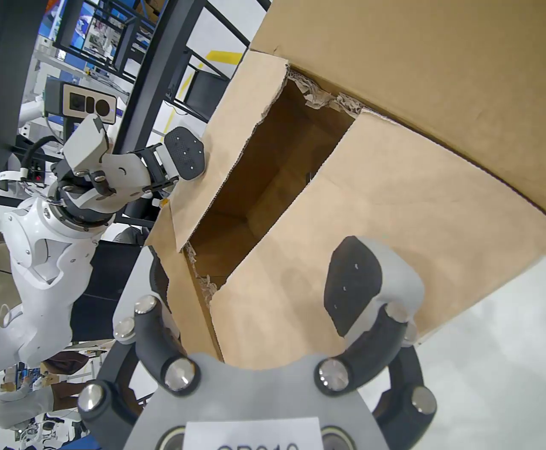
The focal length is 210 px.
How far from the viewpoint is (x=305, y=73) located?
0.566ft

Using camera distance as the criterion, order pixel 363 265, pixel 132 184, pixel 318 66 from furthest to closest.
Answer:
pixel 132 184 > pixel 318 66 > pixel 363 265

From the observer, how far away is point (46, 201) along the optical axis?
214mm

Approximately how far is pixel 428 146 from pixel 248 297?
16.8cm

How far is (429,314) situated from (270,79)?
0.22m

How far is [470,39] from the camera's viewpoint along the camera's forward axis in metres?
0.09

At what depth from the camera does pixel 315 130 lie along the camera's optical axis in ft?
1.02

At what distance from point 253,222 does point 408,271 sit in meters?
0.32

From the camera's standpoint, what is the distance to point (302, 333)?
0.14 m

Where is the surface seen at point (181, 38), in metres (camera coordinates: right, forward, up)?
(-0.211, 0.476, 0.459)

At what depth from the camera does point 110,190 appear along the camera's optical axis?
0.20 meters

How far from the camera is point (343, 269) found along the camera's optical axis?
94 mm

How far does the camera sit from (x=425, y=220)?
4.06 inches

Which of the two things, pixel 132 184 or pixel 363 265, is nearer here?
pixel 363 265

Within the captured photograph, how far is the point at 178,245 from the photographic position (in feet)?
0.87

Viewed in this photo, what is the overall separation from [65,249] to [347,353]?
1.130 feet

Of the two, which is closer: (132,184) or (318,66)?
(318,66)

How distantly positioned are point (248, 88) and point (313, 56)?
2.96 inches

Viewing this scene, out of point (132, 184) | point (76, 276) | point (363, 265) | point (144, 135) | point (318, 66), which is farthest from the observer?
point (144, 135)

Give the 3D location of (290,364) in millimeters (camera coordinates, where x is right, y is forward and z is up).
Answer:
(7, 60, -41)

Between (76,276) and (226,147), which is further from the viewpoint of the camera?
(76,276)

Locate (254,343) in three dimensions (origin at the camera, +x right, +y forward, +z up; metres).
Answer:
(-0.010, 0.168, -0.098)

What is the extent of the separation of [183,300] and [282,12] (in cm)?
32.5
